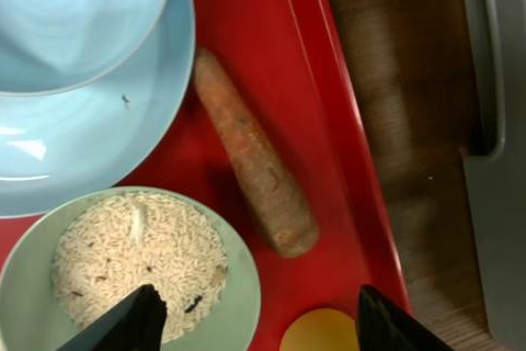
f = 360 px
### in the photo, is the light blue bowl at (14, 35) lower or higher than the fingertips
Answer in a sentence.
In the photo, the light blue bowl at (14, 35) appears higher than the fingertips.

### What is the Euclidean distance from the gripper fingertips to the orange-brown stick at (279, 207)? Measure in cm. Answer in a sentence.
Distance from the claw tips to the orange-brown stick at (279, 207) is estimated at 9.5 centimeters.

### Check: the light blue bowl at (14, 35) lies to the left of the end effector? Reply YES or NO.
YES.

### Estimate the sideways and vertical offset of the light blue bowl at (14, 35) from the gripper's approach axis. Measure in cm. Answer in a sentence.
Aligning the claw with the light blue bowl at (14, 35) in the gripper frame takes 12.0 centimeters left and 5.9 centimeters up.

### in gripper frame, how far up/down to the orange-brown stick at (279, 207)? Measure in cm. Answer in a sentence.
For the arm to point straight at the orange-brown stick at (279, 207), its up/down shift in the gripper's frame is 2.5 centimeters down.

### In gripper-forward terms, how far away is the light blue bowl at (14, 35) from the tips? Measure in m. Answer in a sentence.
To be level with the light blue bowl at (14, 35), the gripper must still advance 0.114 meters.

